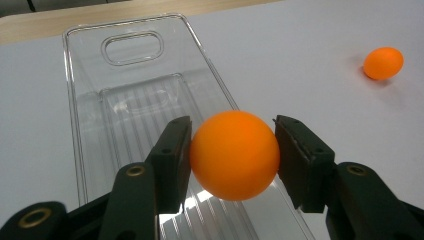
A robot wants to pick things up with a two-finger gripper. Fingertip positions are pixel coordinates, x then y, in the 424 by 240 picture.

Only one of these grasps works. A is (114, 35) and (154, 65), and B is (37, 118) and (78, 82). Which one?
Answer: A

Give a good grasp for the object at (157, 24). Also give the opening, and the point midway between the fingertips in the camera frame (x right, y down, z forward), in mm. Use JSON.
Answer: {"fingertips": [[65, 120], [104, 85]], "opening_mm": 41, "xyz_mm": [-101, -14, 174]}

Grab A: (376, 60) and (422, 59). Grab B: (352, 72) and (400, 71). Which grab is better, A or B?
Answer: B

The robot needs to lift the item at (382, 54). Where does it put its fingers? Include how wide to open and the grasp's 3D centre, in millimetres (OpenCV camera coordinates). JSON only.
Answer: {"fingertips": [[355, 57], [398, 84]], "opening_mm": 61, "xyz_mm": [214, -65, 281]}

